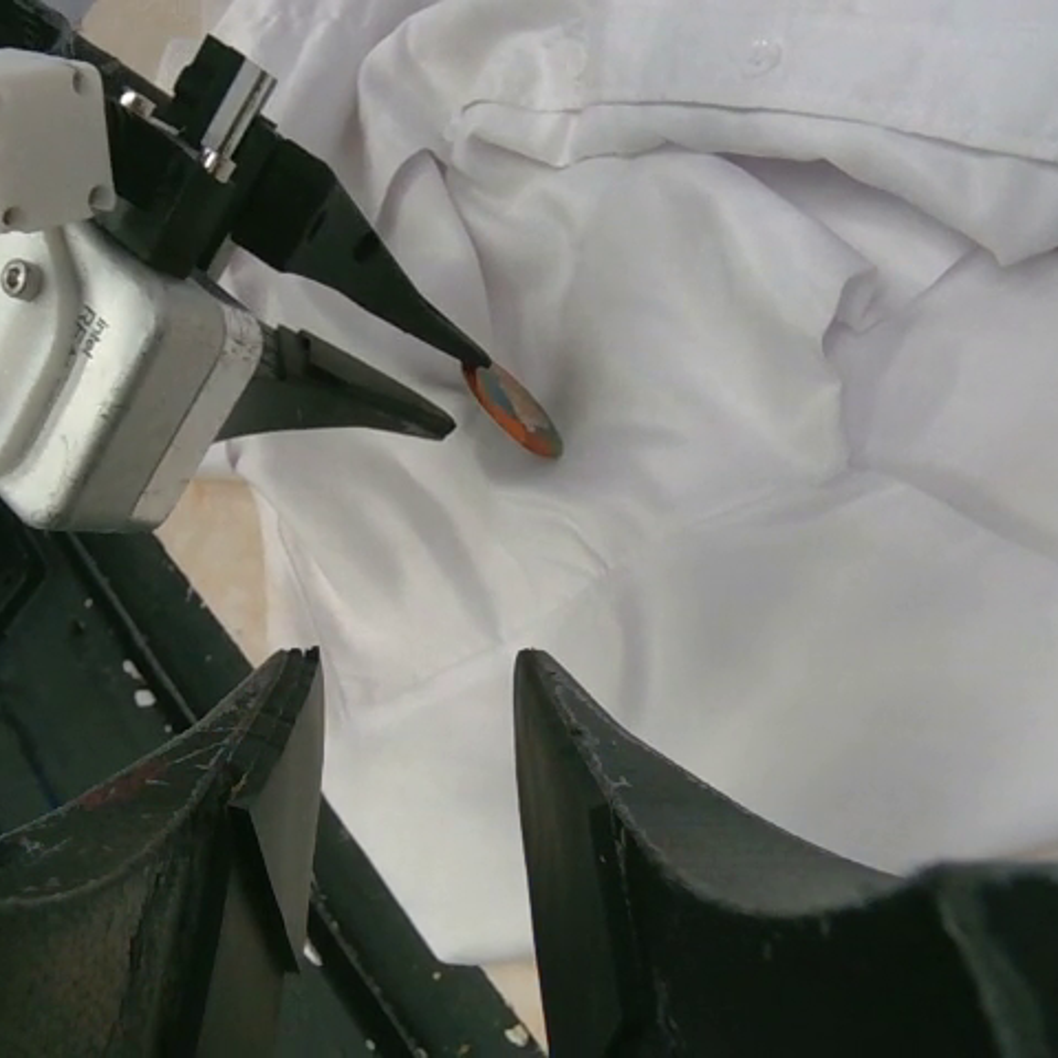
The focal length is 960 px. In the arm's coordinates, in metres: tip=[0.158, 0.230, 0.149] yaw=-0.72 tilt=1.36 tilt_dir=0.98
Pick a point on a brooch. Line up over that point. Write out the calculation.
Brooch: pixel (514, 411)
Going straight down, the gripper lands at: (683, 807)
Gap right in the image ≈ -0.027 m
Gap up in the image ≈ 0.114 m
Image right, in the arm's axes = (cos(yaw), sin(yaw)) = (cos(-0.72), sin(-0.72)) = (0.752, -0.659)
Image up, in the arm's axes = (-sin(yaw), cos(yaw)) = (0.659, 0.752)
Move = gap right · image right + gap up · image up = -0.027 · (0.752, -0.659) + 0.114 · (0.659, 0.752) = (0.055, 0.104) m
New position = tip + move = (0.158, 0.230) + (0.055, 0.104) = (0.213, 0.334) m
Length of the move = √(0.055² + 0.104²) = 0.118 m
Lined up to begin with (within 0.02 m)? 0.118 ≥ 0.02, so no
